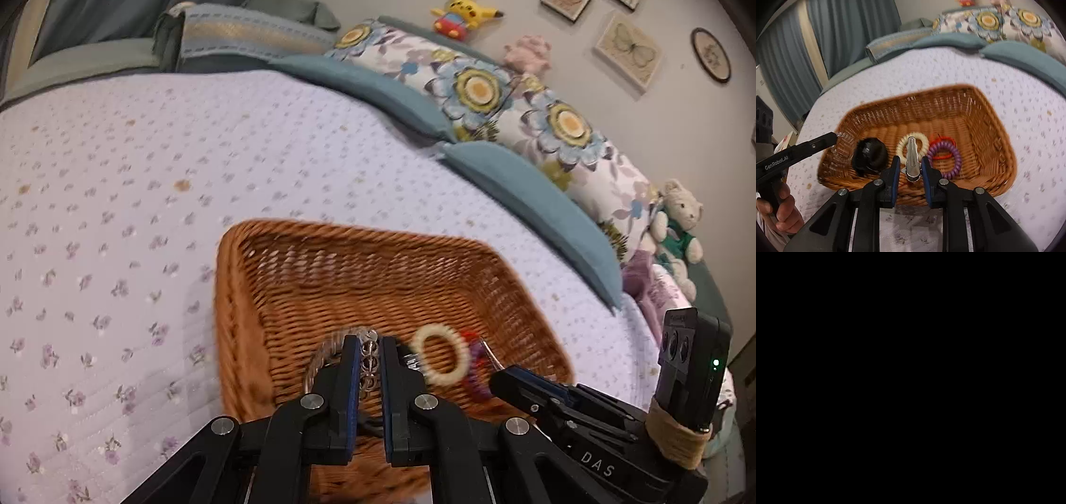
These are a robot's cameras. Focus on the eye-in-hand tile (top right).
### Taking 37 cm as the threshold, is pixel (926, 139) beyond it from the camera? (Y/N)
N

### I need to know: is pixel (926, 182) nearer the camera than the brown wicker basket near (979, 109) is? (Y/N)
Y

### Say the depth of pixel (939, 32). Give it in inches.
Approximately 29.4 in.

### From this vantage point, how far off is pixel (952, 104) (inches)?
It's roughly 8.4 in from the lens.

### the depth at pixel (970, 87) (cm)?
Its depth is about 18.2 cm.

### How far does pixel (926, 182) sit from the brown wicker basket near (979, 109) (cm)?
Around 14.4 cm, point to point.

